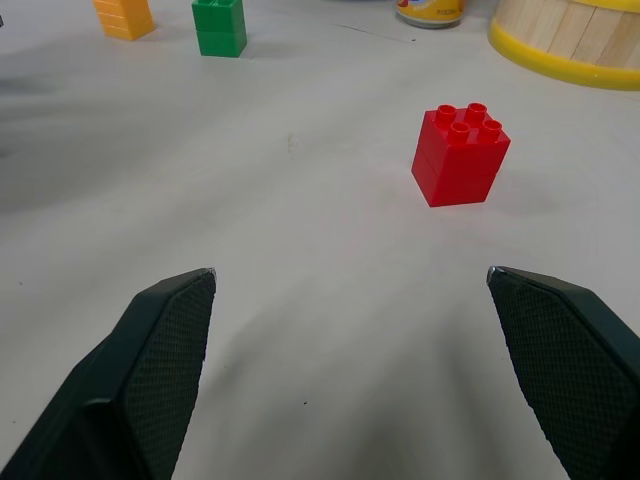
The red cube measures 1.5 inches across.
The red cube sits 6.6 inches from the camera.
